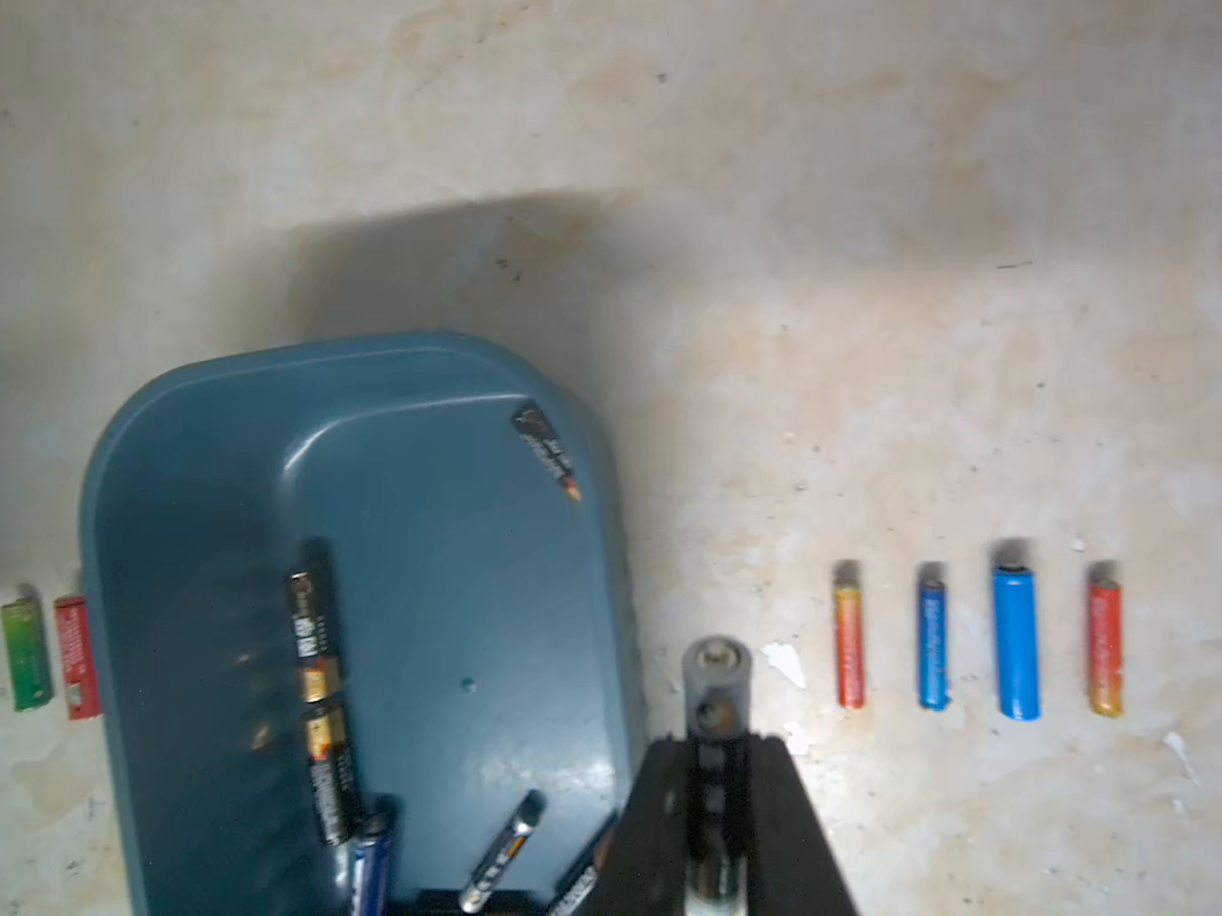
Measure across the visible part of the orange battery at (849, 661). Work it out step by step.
True span ~ 4.3 cm
Opposite edges: (847, 580), (851, 707)
Span in pixels = sqrt((851 - 847)**2 + (707 - 580)**2) = 127 px
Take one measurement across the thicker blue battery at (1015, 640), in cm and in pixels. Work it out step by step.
True span ~ 5.0 cm
Opposite edges: (1012, 567), (1020, 719)
Span in pixels = sqrt((1020 - 1012)**2 + (719 - 567)**2) = 152 px
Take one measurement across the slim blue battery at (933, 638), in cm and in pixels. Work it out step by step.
True span ~ 4.4 cm
Opposite edges: (933, 579), (933, 709)
Span in pixels = 709 - 579 = 130 px
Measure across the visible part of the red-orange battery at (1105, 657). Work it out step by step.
True span ~ 4.5 cm
Opposite edges: (1104, 578), (1106, 716)
Span in pixels = sqrt((1106 - 1104)**2 + (716 - 578)**2) = 138 px
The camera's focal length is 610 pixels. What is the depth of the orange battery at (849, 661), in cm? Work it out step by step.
Distance from the camera = focal length * true span / span in pixels = 610 * 4.3 / 127 = 20.7 cm
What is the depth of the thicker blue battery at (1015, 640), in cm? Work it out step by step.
Distance from the camera = focal length * true span / span in pixels = 610 * 5.0 / 152 = 20.1 cm
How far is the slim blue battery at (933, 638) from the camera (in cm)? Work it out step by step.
Distance from the camera = focal length * true span / span in pixels = 610 * 4.4 / 130 = 20.6 cm
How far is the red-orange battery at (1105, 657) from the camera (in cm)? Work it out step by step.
Distance from the camera = focal length * true span / span in pixels = 610 * 4.5 / 138 = 19.9 cm
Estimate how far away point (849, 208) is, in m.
0.222
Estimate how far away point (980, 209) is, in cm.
21.8
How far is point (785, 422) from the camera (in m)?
0.227
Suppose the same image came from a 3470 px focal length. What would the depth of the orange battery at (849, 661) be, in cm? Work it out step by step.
Distance from the camera = focal length * true span / span in pixels = 3470 * 4.3 / 127 = 117.5 cm
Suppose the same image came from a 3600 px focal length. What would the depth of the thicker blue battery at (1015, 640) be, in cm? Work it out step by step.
Distance from the camera = focal length * true span / span in pixels = 3600 * 5.0 / 152 = 118.4 cm
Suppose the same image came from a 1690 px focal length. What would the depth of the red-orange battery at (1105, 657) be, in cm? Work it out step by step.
Distance from the camera = focal length * true span / span in pixels = 1690 * 4.5 / 138 = 55.1 cm
